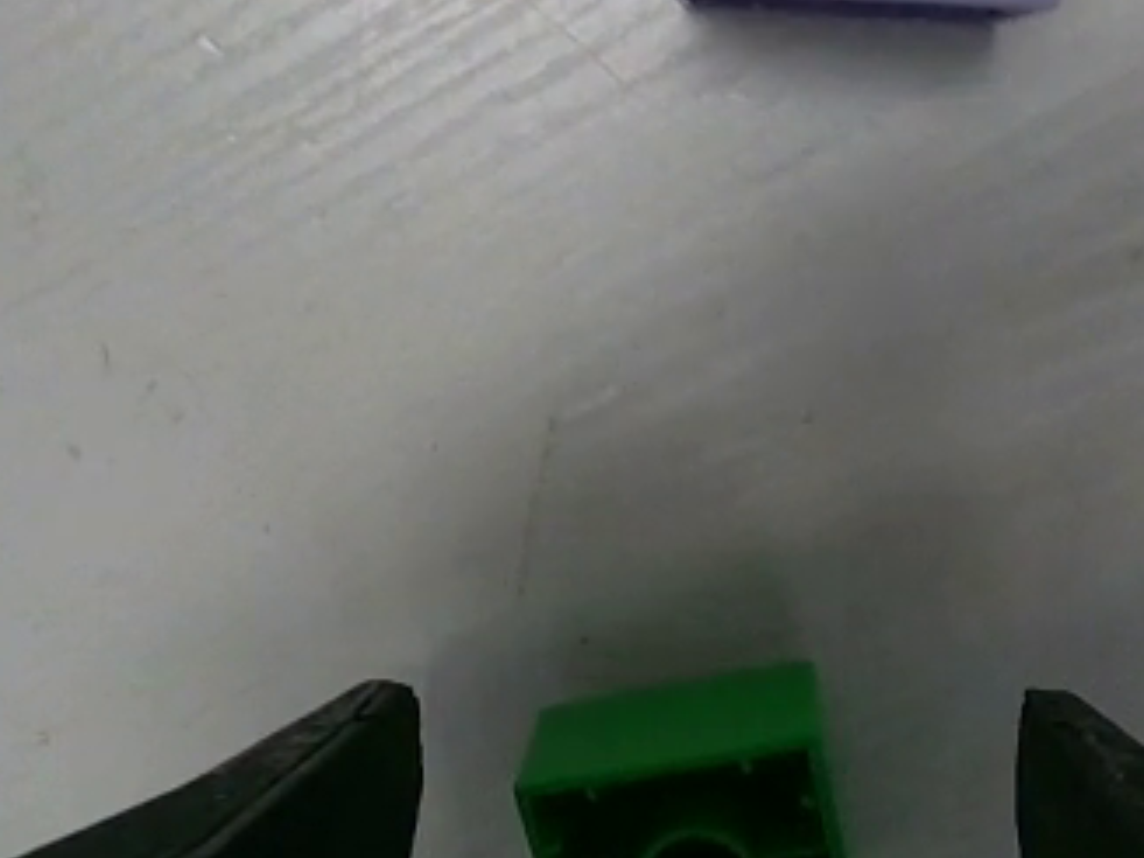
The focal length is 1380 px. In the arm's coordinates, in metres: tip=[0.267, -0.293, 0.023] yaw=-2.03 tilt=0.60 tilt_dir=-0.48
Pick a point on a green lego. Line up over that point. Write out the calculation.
Green lego: pixel (673, 803)
Where the gripper would land: (711, 718)
Gap right in the picture ~ -0.004 m
Gap up in the picture ~ -0.006 m
Picture right, in the arm's axes = (cos(yaw), sin(yaw)) = (cos(-2.03), sin(-2.03)) = (-0.443, -0.896)
Picture up, in the arm's axes = (-sin(yaw), cos(yaw)) = (0.896, -0.443)
Move = gap right * picture right + gap up * picture up = -0.004 * (-0.443, -0.896) + (-0.006) * (0.896, -0.443) = (-0.004, 0.006) m
Target = tip + move = (0.267, -0.293) + (-0.004, 0.006) = (0.263, -0.287) m
Length of the move = sqrt((-0.004)**2 + 0.006**2) = 0.007 m
Lined up already (within 0.02 m)? 0.007 < 0.02, so yes
